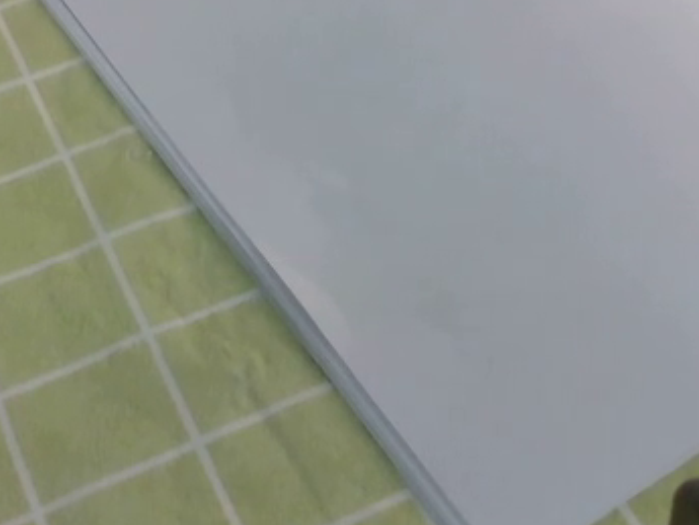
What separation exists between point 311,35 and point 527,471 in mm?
174

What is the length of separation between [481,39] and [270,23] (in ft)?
0.239

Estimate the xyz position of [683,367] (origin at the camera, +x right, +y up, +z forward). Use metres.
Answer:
(0.092, -0.029, 0.346)

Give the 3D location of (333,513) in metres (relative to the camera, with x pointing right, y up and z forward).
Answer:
(-0.004, -0.066, 0.321)

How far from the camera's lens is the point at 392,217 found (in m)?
0.376

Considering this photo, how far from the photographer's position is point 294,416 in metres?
0.338

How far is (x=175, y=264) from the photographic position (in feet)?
1.209

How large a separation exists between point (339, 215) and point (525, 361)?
2.90 inches

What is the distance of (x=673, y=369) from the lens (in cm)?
34.6

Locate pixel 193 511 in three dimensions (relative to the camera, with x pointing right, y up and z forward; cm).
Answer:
(-4.1, -6.6, 32.2)

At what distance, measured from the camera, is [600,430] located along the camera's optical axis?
0.335 meters

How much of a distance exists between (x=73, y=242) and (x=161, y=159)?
41 millimetres

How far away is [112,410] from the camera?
0.339 m

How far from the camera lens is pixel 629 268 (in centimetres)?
36.5

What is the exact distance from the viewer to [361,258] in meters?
0.368

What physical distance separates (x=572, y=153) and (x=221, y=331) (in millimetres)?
125

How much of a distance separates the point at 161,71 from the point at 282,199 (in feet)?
0.230

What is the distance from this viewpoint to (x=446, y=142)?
1.291 ft
